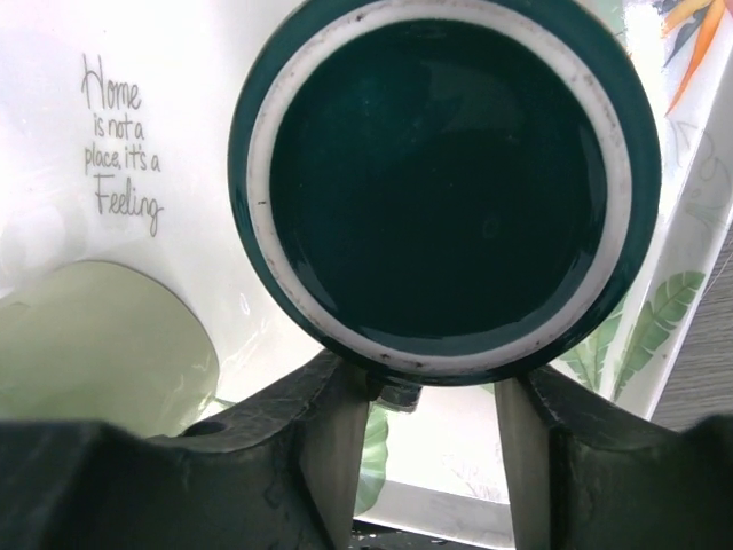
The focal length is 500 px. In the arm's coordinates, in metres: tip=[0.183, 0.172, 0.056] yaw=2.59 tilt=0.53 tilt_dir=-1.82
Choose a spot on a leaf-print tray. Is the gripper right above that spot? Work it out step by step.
Leaf-print tray: at (716, 69)
Going straight down, the gripper lands at: (452, 286)
Offset right in the image ≈ 0.080 m
Offset up in the image ≈ 0.078 m
Image right, in the arm's axes = (cos(yaw), sin(yaw)) = (cos(2.59), sin(2.59)) = (-0.852, 0.524)
Image up, in the arm's axes = (-sin(yaw), cos(yaw)) = (-0.524, -0.852)
Move = offset right × image right + offset up × image up = 0.080 × (-0.852, 0.524) + 0.078 × (-0.524, -0.852) = (-0.109, -0.025) m
Target = tip + move = (0.183, 0.172) + (-0.109, -0.025) = (0.074, 0.147) m
Length of the move = √((-0.109)² + (-0.025)²) = 0.112 m
Lined up (within 0.02 m)? 0.112 ≥ 0.02, so no
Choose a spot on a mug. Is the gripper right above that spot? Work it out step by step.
Mug: at (446, 146)
Going straight down, the gripper lands at: (452, 286)
Offset right in the image ≈ 0.009 m
Offset up in the image ≈ 0.061 m
Image right, in the arm's axes = (cos(yaw), sin(yaw)) = (cos(2.59), sin(2.59)) = (-0.852, 0.524)
Image up, in the arm's axes = (-sin(yaw), cos(yaw)) = (-0.524, -0.852)
Move = offset right × image right + offset up × image up = 0.009 × (-0.852, 0.524) + 0.061 × (-0.524, -0.852) = (-0.040, -0.047) m
Target = tip + move = (0.183, 0.172) + (-0.040, -0.047) = (0.143, 0.125) m
Length of the move = √((-0.040)² + (-0.047)²) = 0.062 m
Lined up (within 0.02 m)? 0.062 ≥ 0.02, so no
